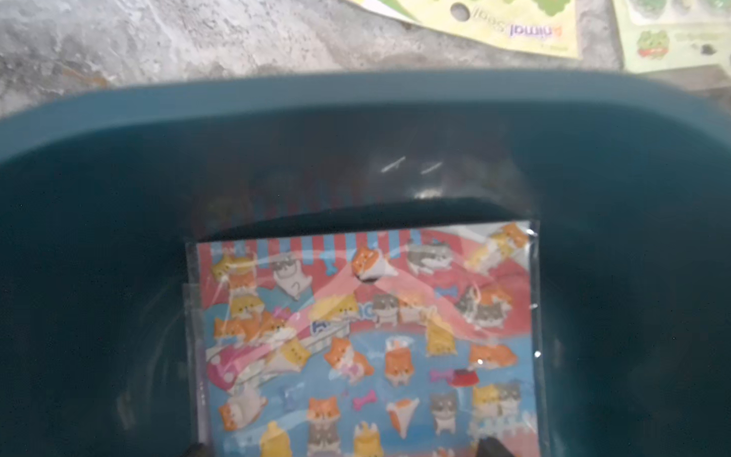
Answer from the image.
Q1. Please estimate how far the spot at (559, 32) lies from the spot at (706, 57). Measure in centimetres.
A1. 6.2 centimetres

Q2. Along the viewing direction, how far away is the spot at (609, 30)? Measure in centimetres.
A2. 14.6 centimetres

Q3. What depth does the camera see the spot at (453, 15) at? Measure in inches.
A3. 5.3 inches

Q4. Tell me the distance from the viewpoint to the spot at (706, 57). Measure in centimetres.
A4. 15.1 centimetres

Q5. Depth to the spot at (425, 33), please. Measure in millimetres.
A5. 132 millimetres

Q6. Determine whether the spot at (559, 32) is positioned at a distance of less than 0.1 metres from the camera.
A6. No

